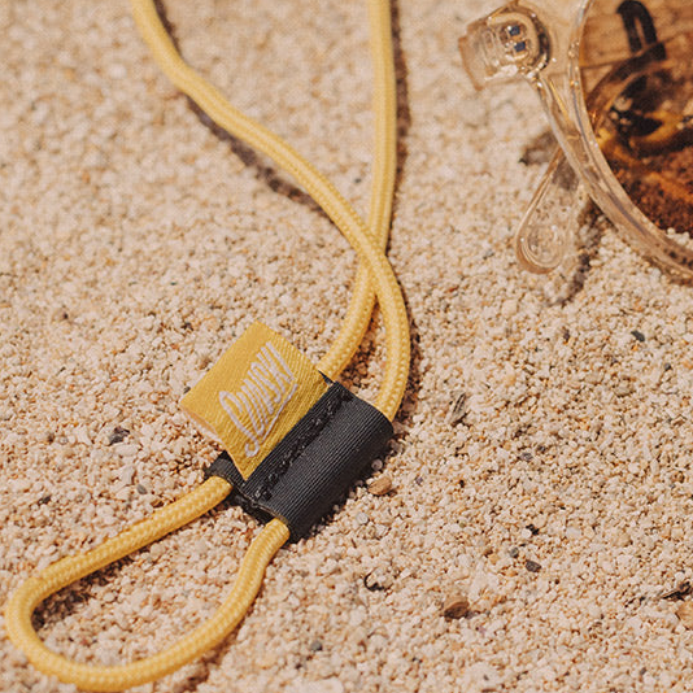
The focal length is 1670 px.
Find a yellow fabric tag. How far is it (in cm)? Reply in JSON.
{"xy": [255, 395], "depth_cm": 22.9}
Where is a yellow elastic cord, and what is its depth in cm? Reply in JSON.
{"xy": [383, 104], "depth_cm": 26.3}
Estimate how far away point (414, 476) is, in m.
0.24
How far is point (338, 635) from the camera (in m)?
0.22
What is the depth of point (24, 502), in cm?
22.8
